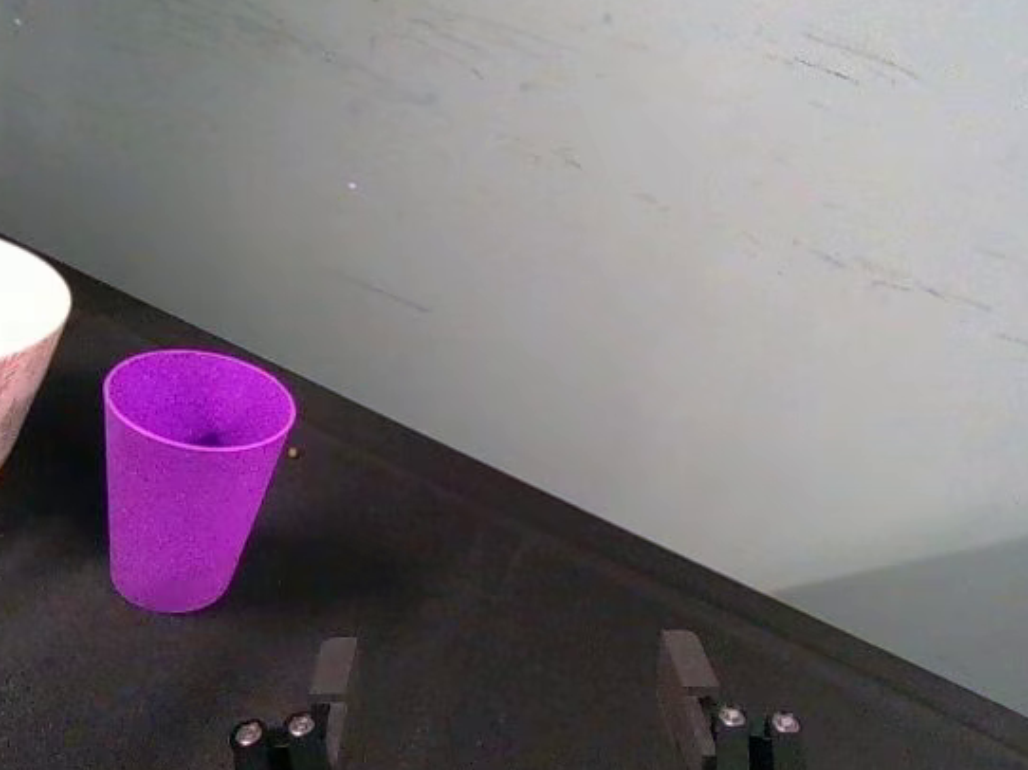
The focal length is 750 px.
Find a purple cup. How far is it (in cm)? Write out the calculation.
Pixel: (200, 421)
Endpoints: (199, 351), (199, 607)
Apparent size = 607 - 351 = 256 px
Actual size ≈ 9.5 cm
Depth = focal length × actual size / apparent size = 750 × 9.5 / 256 = 27.8 cm
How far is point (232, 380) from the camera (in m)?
0.287
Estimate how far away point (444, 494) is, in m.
0.401
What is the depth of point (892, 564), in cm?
69.2
